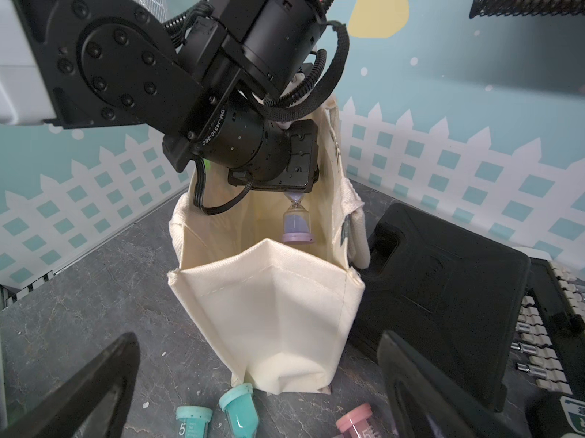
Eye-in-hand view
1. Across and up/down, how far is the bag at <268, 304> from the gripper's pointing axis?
0.6 cm to the right; 6.6 cm down
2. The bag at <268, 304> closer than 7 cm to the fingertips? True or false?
False
